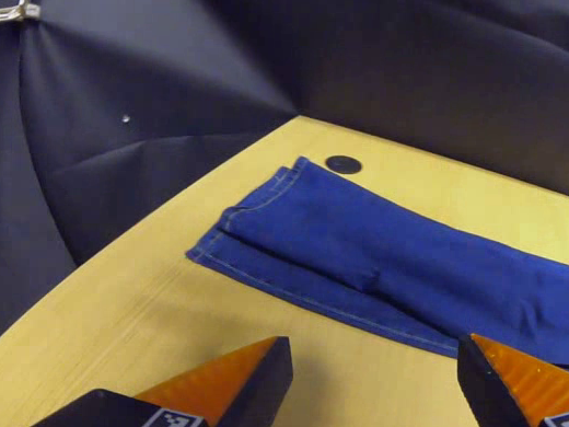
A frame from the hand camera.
depth reading for the surface at (x=198, y=91) = 55.4 centimeters.
the surface at (x=283, y=284) vs the surface at (x=381, y=34) farther = The surface at (x=381, y=34).
the surface at (x=189, y=83) vs the surface at (x=418, y=184) farther = The surface at (x=189, y=83).
camera-nearest of the surface at (x=301, y=124) and the surface at (x=498, y=53) = The surface at (x=498, y=53).
the surface at (x=498, y=53) ↔ the surface at (x=381, y=34) distance = 16.2 centimeters.
